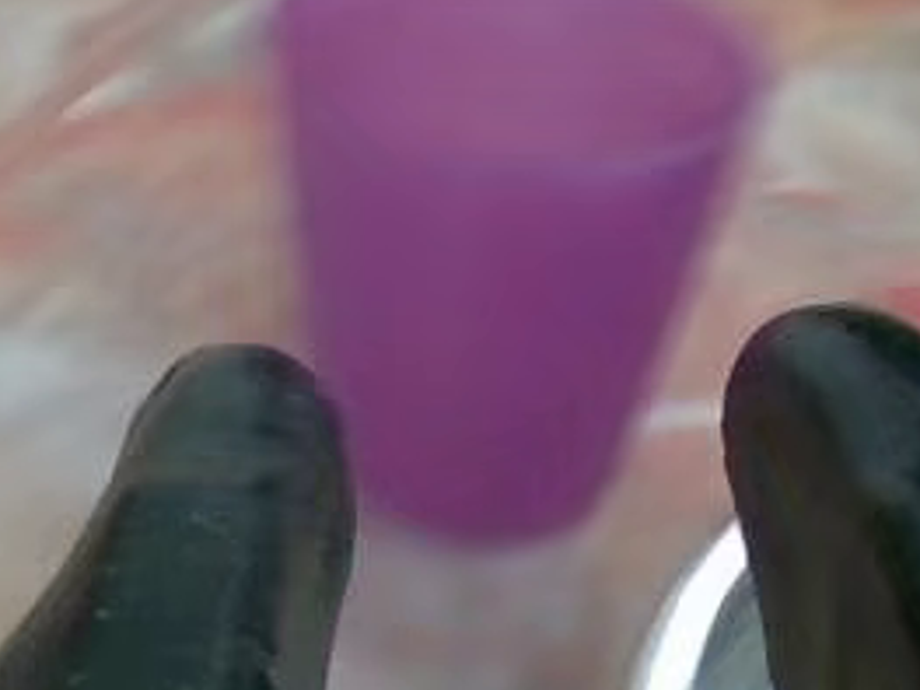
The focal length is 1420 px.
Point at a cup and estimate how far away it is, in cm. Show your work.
Location: (463, 323)
Edge pixels: (307, 261), (710, 212)
Size in the image = sqrt((710 - 307)^2 + (261 - 212)^2) = 406 px
Real size ≈ 5.9 cm
Depth = focal length * real size / size in the image = 1420 * 5.9 / 406 = 20.6 cm
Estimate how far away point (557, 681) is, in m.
0.217
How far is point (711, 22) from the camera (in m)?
0.220
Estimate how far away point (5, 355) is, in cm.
27.3
